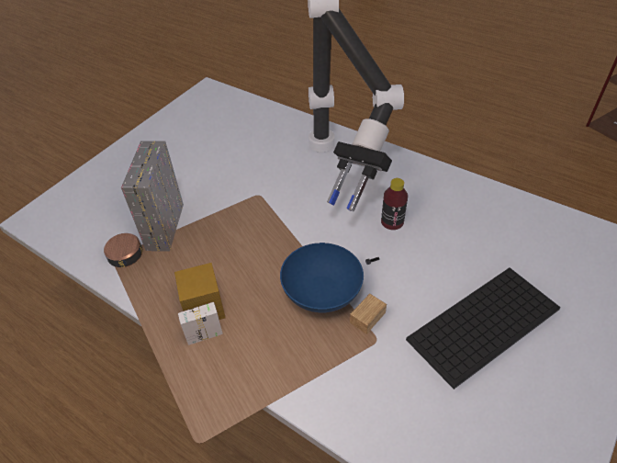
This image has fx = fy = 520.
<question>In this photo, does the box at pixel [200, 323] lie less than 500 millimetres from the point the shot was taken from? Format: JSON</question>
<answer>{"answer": false}</answer>
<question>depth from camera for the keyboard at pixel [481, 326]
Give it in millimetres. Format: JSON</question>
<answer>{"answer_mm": 1065}</answer>
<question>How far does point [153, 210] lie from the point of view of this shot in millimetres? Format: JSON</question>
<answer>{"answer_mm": 1139}</answer>
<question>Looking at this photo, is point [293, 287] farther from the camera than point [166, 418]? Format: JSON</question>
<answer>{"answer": false}</answer>
